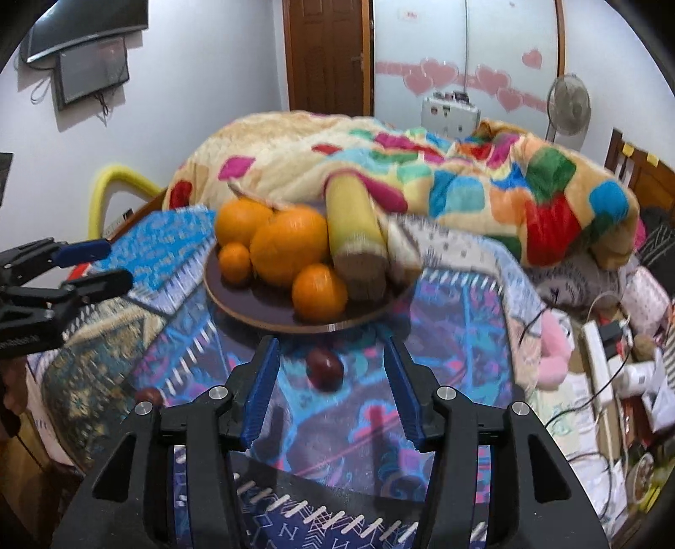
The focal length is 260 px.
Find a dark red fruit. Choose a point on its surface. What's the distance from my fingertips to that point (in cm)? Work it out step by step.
Where the fingertips would meet: at (331, 352), depth ≈ 12.9 cm
Dark red fruit: at (324, 365), depth ≈ 15.0 cm
Forward = object depth - fingertip depth = 15.0 - 12.9 = 2.1 cm
Right of the fingertips ≈ -0.4 cm
Down from the fingertips ≈ 1.4 cm
Straight-line distance = √(forward² + right² + down²) = √(2.1² + (-0.4)² + 1.4²) = 2.6 cm
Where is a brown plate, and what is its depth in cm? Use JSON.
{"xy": [261, 305], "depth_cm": 19.5}
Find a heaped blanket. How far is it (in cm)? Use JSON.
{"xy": [519, 189], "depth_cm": 42.5}
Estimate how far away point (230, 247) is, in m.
0.20
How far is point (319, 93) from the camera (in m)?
2.15
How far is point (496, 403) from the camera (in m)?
0.13
